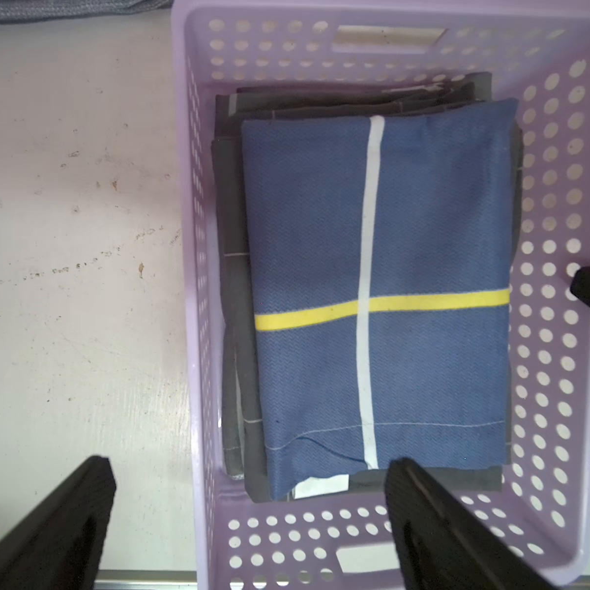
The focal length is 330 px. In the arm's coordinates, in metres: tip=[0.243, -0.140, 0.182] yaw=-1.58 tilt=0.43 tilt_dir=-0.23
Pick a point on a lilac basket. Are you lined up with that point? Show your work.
Lilac basket: pixel (543, 44)
Going straight down, the gripper lands at: (228, 363)
Error right in the image ≈ 0.195 m
Error up in the image ≈ 0.188 m
Image right, in the arm's axes = (cos(yaw), sin(yaw)) = (cos(-1.58), sin(-1.58)) = (-0.009, -1.000)
Image up, in the arm's axes = (-sin(yaw), cos(yaw)) = (1.000, -0.009)
Move = error right · image right + error up · image up = 0.195 · (-0.009, -1.000) + 0.188 · (1.000, -0.009) = (0.186, -0.197) m
Target = tip + move = (0.243, -0.140) + (0.186, -0.197) = (0.429, -0.337) m
Distance to move = √(0.186² + (-0.197)²) = 0.271 m
Lined up (within 0.02 m)? 0.271 ≥ 0.02, so no
